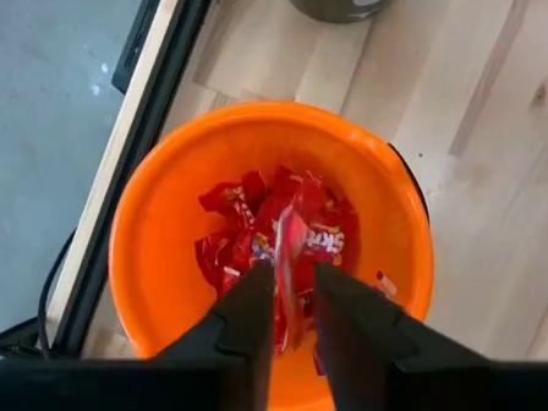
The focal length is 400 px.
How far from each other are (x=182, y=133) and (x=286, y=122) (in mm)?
54

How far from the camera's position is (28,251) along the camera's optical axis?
4.003 ft

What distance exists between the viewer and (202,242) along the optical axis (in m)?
0.299

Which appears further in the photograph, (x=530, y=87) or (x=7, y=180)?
(x=7, y=180)

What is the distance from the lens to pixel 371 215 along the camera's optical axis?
24.3cm

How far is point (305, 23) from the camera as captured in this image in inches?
12.89

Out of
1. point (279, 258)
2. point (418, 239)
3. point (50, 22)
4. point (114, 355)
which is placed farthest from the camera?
point (50, 22)

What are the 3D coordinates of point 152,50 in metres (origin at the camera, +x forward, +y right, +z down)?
(0.321, -0.100, -0.127)

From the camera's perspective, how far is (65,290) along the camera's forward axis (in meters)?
0.339

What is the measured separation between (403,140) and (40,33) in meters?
1.284

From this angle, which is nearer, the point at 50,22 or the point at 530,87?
the point at 530,87

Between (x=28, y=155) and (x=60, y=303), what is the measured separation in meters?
1.071

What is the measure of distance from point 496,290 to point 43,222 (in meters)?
1.266

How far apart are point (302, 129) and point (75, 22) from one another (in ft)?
4.142

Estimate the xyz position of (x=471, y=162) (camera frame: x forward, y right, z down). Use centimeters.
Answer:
(32.3, 15.8, -3.5)

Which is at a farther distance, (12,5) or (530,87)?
(12,5)

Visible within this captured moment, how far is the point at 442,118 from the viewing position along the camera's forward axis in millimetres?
324

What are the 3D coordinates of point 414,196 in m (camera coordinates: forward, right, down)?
(0.197, 0.068, -0.004)

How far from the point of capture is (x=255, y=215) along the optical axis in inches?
10.79

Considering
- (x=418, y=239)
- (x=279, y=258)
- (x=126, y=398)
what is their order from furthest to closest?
(x=279, y=258) > (x=418, y=239) > (x=126, y=398)

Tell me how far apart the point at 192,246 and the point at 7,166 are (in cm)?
121.8

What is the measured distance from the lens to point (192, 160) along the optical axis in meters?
0.225

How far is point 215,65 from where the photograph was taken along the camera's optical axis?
13.12 inches
